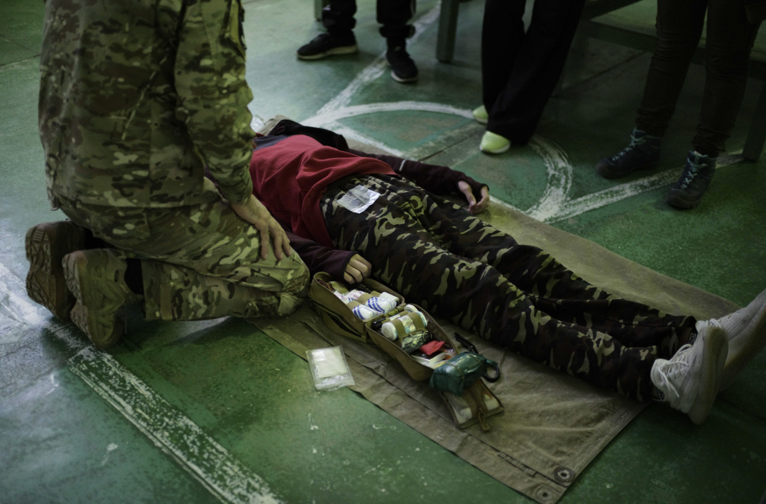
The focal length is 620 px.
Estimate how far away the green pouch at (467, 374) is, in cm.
162.4
